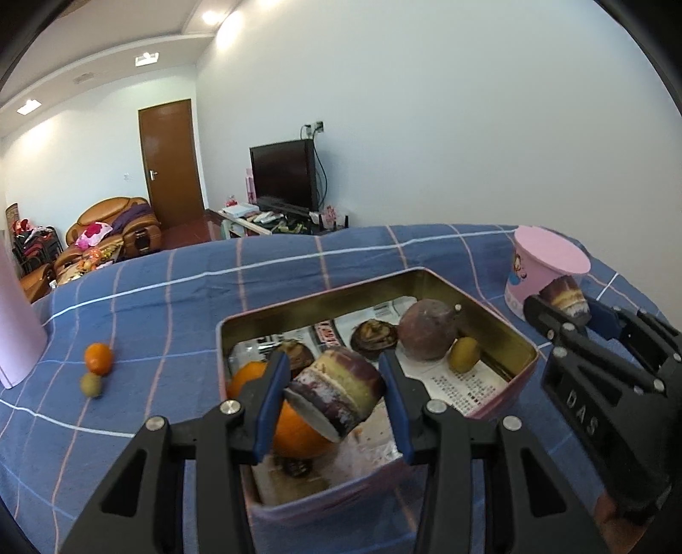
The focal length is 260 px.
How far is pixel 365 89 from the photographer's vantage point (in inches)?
40.44

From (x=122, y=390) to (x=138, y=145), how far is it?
14.204 feet

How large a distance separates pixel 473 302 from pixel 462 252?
4.67 inches

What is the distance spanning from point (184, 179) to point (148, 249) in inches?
61.20

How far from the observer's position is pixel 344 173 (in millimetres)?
1385

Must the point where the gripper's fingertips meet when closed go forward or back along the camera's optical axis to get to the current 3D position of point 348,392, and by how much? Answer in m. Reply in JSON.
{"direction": "back", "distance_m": 0.040}

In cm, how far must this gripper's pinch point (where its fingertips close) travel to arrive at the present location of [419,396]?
5.6

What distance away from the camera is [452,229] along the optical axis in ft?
1.010

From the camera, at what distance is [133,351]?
0.217m

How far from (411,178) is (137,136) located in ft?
13.242

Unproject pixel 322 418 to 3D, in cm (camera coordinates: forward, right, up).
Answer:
(8.8, -0.4, -4.6)

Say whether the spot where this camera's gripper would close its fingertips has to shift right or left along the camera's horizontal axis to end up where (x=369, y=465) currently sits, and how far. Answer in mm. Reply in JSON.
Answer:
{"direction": "right", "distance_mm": 23}

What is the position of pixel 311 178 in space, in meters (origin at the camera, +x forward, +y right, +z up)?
(1.409, -0.125, 0.655)

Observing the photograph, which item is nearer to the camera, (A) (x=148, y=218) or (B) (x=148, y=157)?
(A) (x=148, y=218)

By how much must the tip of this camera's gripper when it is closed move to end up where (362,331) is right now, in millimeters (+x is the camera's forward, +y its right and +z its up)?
(81, 24, 2)

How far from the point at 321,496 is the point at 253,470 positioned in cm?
6.9

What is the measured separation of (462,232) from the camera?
0.305m

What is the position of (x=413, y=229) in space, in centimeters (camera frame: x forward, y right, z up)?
(30.7, 9.9, 7.7)

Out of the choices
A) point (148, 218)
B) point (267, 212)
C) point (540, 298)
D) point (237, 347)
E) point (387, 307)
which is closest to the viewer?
point (540, 298)

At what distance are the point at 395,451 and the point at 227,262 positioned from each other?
0.800 ft

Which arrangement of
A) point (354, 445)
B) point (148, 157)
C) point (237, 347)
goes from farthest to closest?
1. point (148, 157)
2. point (237, 347)
3. point (354, 445)

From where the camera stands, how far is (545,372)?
74 millimetres

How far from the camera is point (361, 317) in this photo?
249 millimetres

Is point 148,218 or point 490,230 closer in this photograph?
point 490,230

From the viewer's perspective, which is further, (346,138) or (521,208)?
(346,138)

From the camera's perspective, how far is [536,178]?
2.130ft

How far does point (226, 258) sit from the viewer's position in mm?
273
